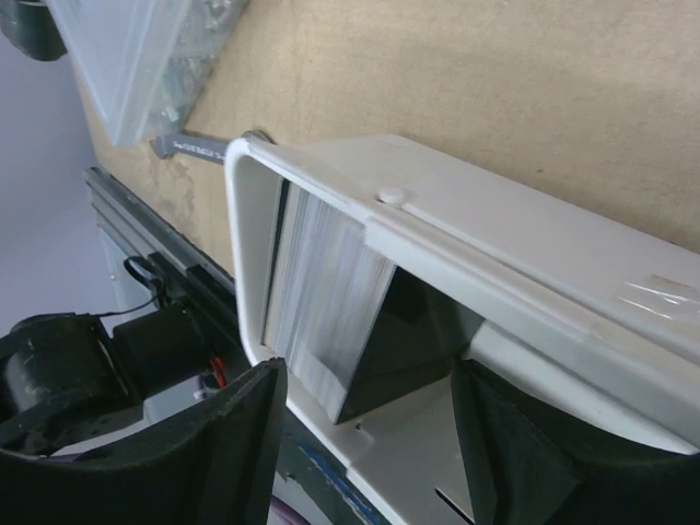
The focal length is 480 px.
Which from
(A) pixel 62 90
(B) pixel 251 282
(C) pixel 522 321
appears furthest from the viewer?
(A) pixel 62 90

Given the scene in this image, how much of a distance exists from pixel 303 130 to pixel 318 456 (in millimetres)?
214

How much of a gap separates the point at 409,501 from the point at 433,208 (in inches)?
3.53

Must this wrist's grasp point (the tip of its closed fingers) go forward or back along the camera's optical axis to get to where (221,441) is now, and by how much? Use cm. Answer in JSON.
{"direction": "back", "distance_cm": 5.6}

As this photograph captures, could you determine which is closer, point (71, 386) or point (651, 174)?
point (651, 174)

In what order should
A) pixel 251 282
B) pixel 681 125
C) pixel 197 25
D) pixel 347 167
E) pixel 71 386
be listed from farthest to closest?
pixel 71 386 → pixel 197 25 → pixel 251 282 → pixel 347 167 → pixel 681 125

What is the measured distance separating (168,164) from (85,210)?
0.970 feet

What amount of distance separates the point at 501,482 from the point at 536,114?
0.321ft

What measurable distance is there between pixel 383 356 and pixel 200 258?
0.275m

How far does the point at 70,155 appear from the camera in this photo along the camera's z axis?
56.0cm

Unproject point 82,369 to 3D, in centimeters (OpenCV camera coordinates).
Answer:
(-17.7, 7.1, 32.2)

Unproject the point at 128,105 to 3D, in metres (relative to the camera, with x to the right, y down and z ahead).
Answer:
(-0.122, -0.086, 0.268)

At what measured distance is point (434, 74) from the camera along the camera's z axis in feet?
0.508

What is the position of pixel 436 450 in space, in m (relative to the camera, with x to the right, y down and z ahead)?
(0.029, 0.062, 0.155)

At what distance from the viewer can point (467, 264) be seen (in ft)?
0.296

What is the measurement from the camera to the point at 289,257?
0.506ft

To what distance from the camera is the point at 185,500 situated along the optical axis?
2.96 inches

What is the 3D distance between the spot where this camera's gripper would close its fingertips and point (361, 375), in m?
0.008

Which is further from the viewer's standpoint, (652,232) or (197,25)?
(197,25)

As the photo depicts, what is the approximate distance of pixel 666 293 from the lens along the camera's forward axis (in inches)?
3.42

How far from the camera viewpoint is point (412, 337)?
0.146 m

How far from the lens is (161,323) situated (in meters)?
0.377

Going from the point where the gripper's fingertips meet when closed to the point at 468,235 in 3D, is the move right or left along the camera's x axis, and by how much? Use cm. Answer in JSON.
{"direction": "right", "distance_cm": 1.9}

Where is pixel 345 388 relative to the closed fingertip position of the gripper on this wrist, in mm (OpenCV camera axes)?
(-8, 12, 5)

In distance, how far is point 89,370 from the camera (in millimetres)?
325

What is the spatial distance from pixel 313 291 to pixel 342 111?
8.6 cm
